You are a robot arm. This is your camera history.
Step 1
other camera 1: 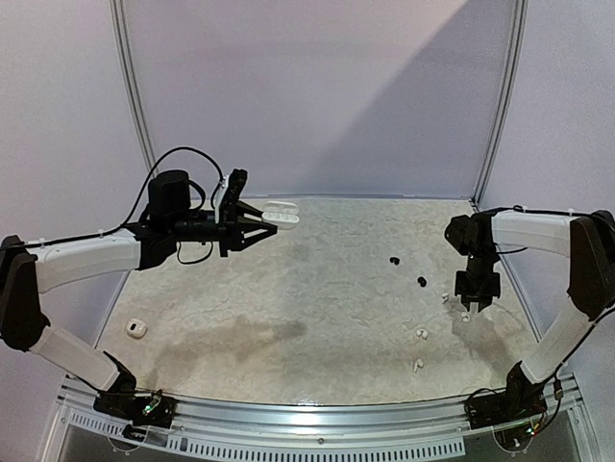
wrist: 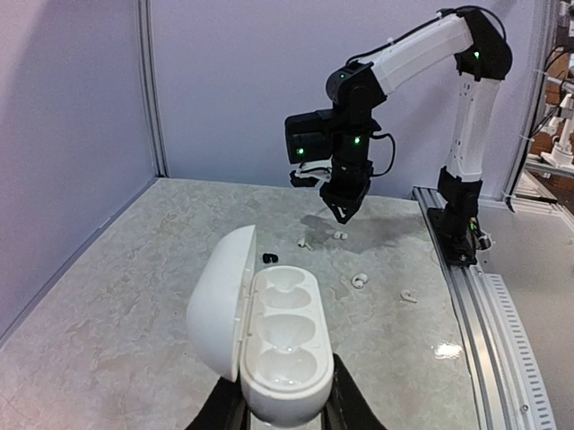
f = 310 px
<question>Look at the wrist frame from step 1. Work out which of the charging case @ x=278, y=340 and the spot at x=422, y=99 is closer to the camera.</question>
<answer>charging case @ x=278, y=340</answer>
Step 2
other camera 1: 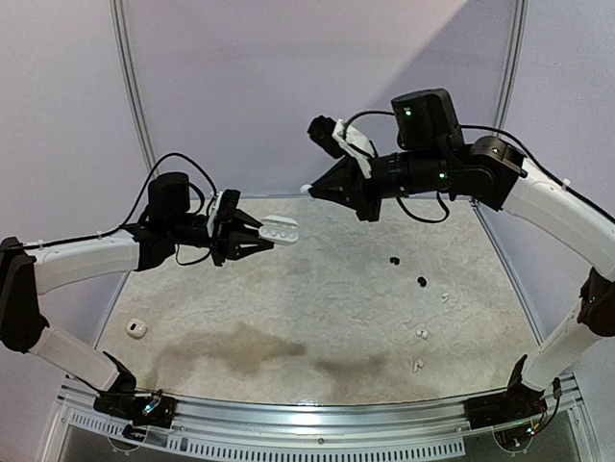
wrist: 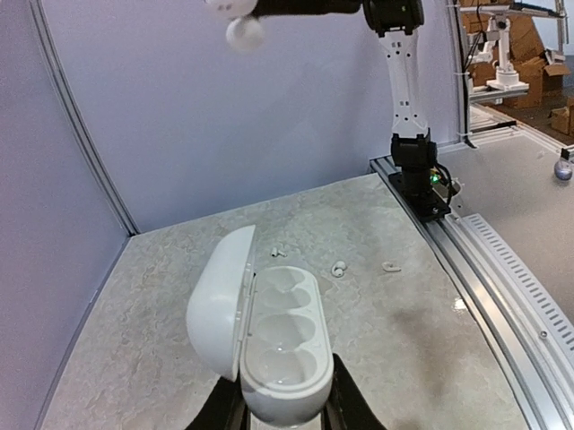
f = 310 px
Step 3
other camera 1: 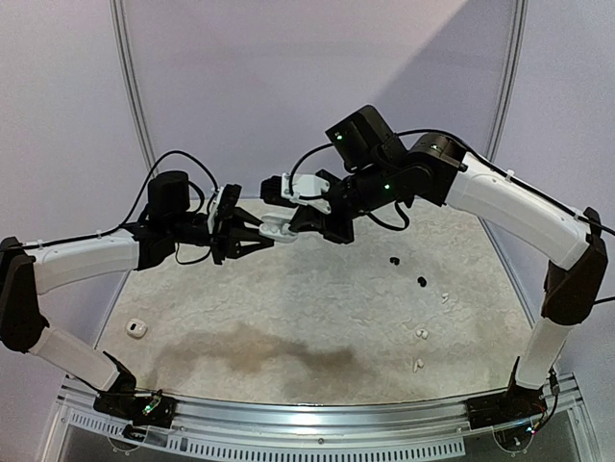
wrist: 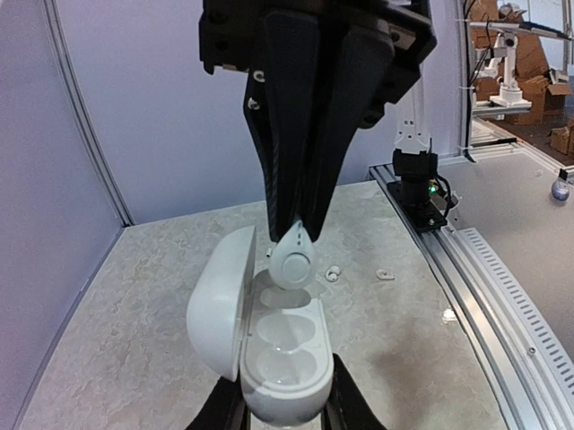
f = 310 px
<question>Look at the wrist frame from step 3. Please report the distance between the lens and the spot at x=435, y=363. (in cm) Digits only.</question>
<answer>32.1</answer>
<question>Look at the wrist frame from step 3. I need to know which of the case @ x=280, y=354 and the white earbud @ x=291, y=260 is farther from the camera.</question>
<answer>white earbud</answer>
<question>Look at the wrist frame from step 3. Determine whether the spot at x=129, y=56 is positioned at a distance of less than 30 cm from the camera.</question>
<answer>no</answer>
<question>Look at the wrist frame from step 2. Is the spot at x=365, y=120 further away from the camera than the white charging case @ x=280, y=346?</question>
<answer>yes</answer>
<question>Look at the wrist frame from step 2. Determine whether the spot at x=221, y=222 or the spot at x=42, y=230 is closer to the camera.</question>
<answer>spot at x=42, y=230</answer>
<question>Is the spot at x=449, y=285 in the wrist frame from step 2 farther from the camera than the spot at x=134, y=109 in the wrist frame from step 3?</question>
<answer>no</answer>
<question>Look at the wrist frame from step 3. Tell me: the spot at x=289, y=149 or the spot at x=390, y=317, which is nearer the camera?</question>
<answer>spot at x=289, y=149</answer>
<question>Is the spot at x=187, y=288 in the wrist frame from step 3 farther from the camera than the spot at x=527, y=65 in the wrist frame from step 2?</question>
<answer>no</answer>
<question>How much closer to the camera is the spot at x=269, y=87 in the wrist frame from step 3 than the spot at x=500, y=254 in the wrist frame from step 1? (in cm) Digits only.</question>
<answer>44.4</answer>
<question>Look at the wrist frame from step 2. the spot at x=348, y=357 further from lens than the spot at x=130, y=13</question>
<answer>no</answer>
